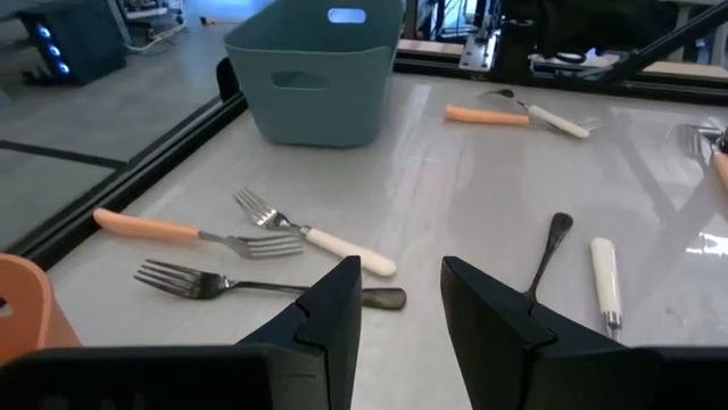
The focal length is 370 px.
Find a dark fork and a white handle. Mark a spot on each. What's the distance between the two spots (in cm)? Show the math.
Dark fork: at (193, 284), depth ≈ 29.3 cm
White handle: at (380, 265), depth ≈ 31.2 cm
Gap in the image plane ≈ 15.0 cm
Depth gap = 31.2 - 29.3 = 1.9 cm
Total distance = √(gap in the image plane² + depth gap²) = √(15.0² + 1.9²) = 15.1 cm
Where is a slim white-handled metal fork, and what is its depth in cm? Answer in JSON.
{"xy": [266, 216], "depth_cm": 35.3}
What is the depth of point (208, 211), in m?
0.37
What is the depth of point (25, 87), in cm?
241.5
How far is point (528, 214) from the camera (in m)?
0.37
